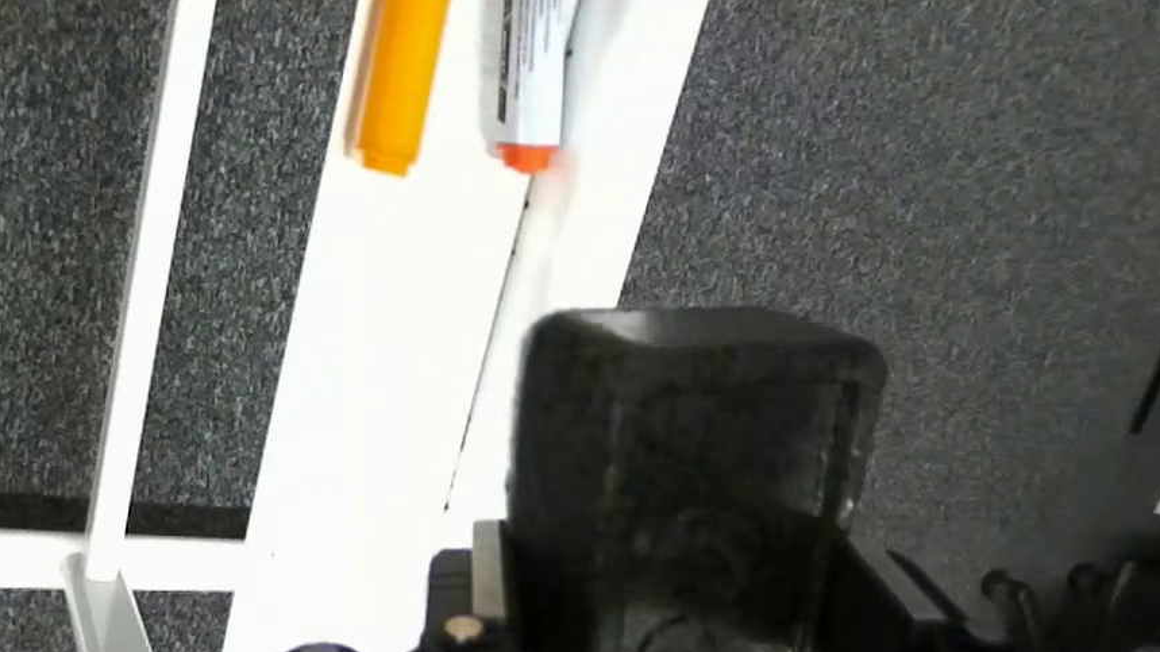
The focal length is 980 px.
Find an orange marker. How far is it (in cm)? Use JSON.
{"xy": [407, 78], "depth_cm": 24.5}
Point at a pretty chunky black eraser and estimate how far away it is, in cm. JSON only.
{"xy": [697, 477], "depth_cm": 14.5}
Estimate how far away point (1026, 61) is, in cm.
134.4
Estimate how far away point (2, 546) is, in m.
0.895
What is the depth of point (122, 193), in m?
0.875
